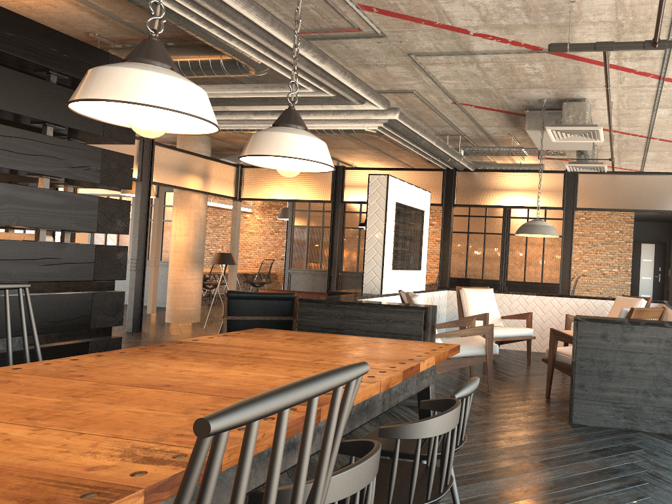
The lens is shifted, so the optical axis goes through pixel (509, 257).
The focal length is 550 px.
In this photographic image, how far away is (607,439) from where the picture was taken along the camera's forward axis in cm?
389

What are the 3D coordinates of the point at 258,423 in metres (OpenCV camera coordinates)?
(-0.29, 0.19, 0.62)

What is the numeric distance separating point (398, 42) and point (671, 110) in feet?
10.7

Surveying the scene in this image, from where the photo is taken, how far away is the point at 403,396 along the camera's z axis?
7.08 feet

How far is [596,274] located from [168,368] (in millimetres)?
11691

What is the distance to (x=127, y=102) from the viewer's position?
54.1 inches

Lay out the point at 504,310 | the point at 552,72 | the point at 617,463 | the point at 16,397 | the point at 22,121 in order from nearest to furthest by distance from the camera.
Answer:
the point at 16,397
the point at 617,463
the point at 22,121
the point at 552,72
the point at 504,310

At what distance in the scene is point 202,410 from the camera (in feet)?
4.55

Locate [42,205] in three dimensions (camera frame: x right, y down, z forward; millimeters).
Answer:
(-3376, -374, 3947)

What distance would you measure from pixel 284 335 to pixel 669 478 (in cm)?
231

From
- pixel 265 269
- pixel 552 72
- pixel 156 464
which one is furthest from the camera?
pixel 265 269

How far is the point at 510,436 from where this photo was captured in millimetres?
3850

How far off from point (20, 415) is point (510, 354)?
637 centimetres

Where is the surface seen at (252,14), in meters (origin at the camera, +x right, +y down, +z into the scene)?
(-1.64, -1.55, 3.48)

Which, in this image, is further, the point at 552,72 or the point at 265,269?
the point at 265,269

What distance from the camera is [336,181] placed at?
9283 millimetres

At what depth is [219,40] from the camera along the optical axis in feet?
13.4

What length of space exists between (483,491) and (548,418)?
1.54 meters

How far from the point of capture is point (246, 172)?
964 centimetres

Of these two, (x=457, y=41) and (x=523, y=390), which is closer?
(x=457, y=41)

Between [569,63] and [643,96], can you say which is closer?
[569,63]

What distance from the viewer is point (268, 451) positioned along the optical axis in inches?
52.1

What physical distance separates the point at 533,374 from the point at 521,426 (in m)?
2.04
